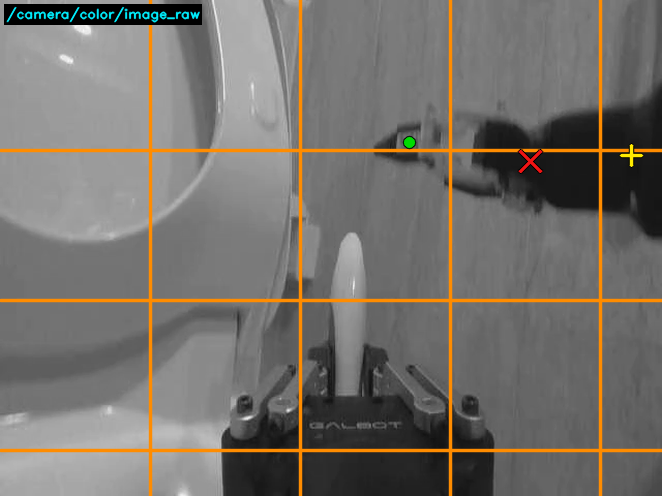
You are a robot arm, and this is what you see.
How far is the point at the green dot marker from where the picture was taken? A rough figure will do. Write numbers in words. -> twenty-eight centimetres
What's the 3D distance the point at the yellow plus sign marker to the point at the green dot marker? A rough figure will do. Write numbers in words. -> fourteen centimetres
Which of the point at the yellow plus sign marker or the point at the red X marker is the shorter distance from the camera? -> the point at the yellow plus sign marker
